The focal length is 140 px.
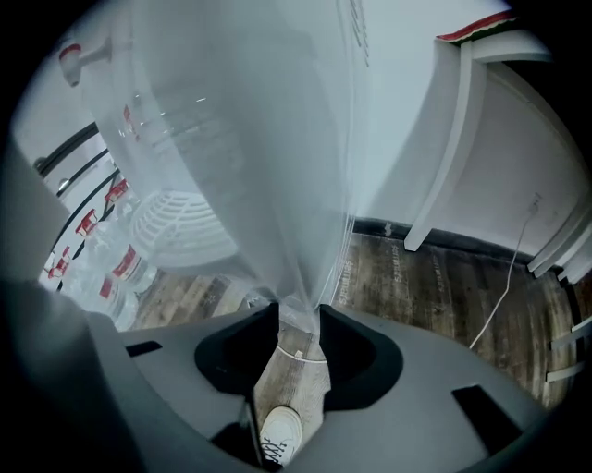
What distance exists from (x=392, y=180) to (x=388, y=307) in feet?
1.417

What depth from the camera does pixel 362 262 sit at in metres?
0.527

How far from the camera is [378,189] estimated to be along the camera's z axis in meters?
0.440

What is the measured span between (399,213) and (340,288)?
0.369 metres

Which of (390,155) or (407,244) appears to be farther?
(407,244)

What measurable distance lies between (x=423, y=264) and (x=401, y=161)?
1.415ft

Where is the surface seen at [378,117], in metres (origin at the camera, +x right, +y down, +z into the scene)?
(0.208, -0.309, 0.275)

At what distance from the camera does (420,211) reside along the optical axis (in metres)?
0.422

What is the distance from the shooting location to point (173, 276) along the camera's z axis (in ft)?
1.918

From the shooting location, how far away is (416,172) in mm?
336

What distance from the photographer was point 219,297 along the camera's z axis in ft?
1.611

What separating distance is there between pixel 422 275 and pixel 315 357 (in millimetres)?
498

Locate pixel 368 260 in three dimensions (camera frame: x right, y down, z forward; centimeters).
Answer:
(27.8, 11.1, 52.8)

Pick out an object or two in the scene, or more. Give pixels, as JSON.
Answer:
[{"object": "door", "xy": [298, 276]}]

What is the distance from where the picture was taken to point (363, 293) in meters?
0.452

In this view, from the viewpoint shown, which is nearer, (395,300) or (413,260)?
(395,300)

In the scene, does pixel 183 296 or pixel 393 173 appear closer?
pixel 393 173

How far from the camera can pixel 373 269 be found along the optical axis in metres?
0.503
